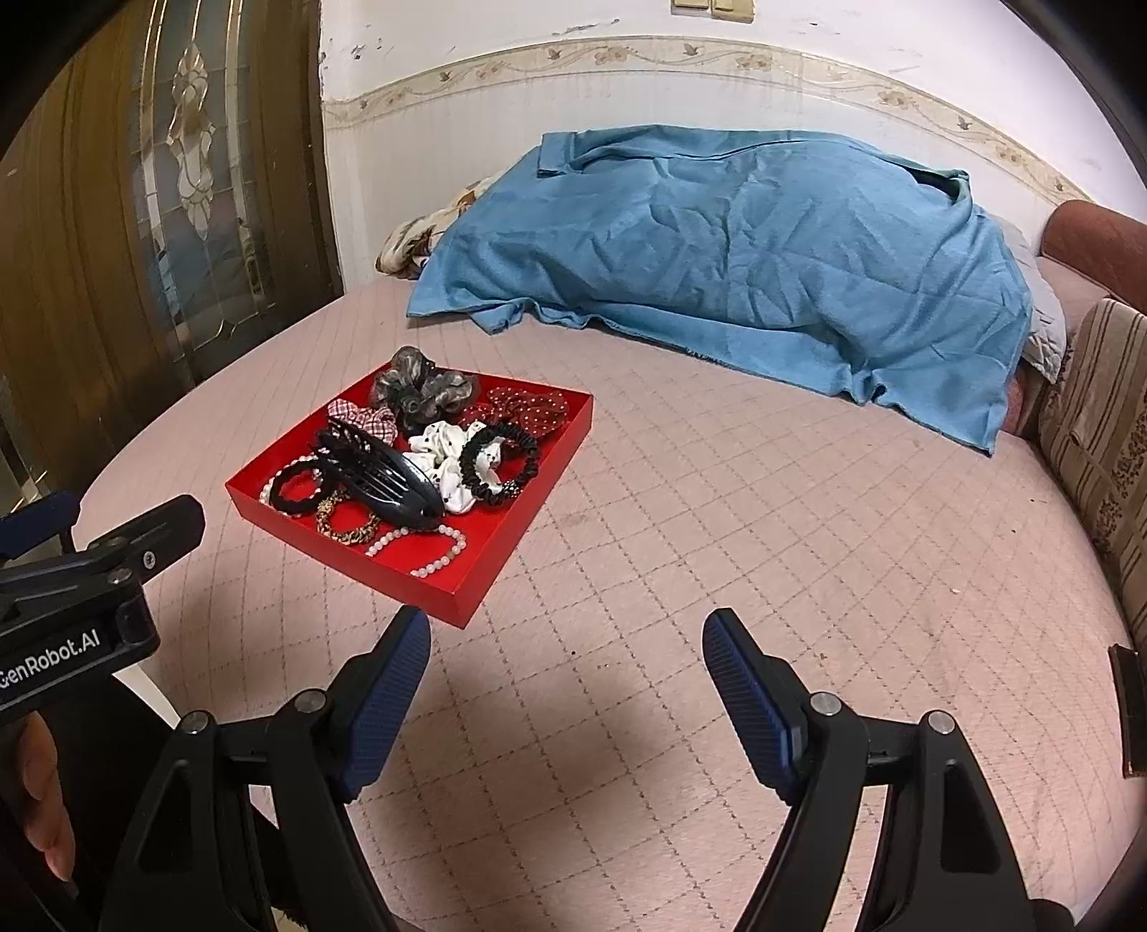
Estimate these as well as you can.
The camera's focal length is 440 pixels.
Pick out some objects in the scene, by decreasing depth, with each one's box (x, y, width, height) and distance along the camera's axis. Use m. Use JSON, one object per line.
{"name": "blue cloth", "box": [408, 126, 624, 326], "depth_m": 0.447}
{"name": "gray scrunchie", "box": [369, 346, 111, 91], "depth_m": 0.352}
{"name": "white scrunchie", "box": [404, 422, 99, 93], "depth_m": 0.332}
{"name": "red checkered scrunchie", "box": [328, 399, 70, 46], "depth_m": 0.330}
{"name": "black hair tie", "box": [267, 456, 71, 60], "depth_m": 0.312}
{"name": "black hair tie", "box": [459, 423, 81, 84], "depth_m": 0.288}
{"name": "black hair claw clip", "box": [316, 418, 129, 113], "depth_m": 0.283}
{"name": "beaded bracelet", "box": [316, 490, 65, 56], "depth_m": 0.280}
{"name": "red tray", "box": [226, 373, 367, 254], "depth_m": 0.222}

